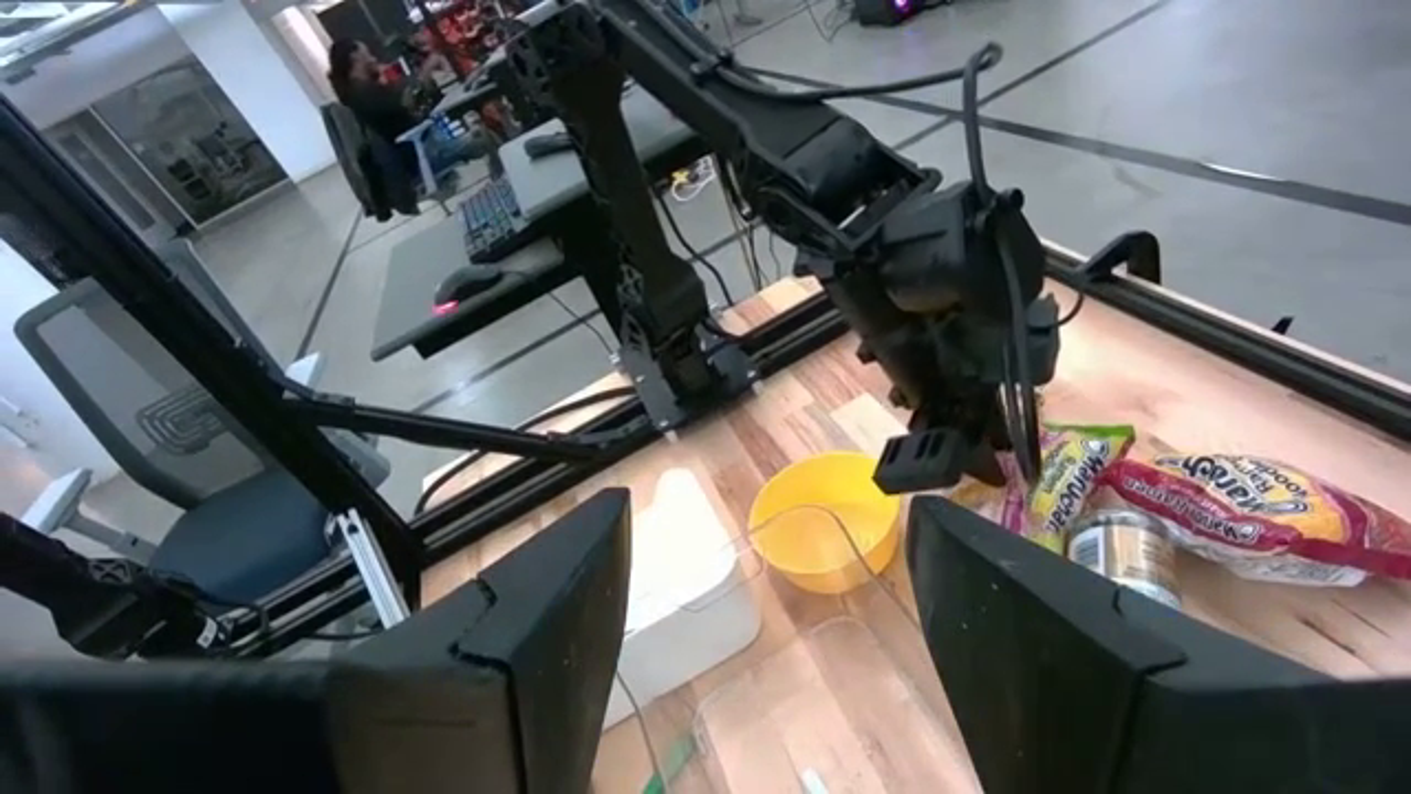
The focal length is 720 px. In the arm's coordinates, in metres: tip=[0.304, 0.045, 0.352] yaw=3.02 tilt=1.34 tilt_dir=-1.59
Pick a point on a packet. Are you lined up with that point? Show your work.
Packet: at (1271, 521)
Spot straight below the gripper: below the image
Offset right in the image ≈ 0.191 m
Offset up in the image ≈ 0.196 m
Image right, in the arm's axes = (cos(yaw), sin(yaw)) = (cos(3.02), sin(3.02)) = (-0.993, 0.121)
Image up, in the arm's axes = (-sin(yaw), cos(yaw)) = (-0.121, -0.993)
Move = offset right × image right + offset up × image up = 0.191 × (-0.993, 0.121) + 0.196 × (-0.121, -0.993) = (-0.213, -0.172) m
Target = tip + move = (0.304, 0.045) + (-0.213, -0.172) = (0.091, -0.127) m
Distance to move = √((-0.213)² + (-0.172)²) = 0.274 m
Lined up (within 0.02 m)? 0.274 ≥ 0.02, so no
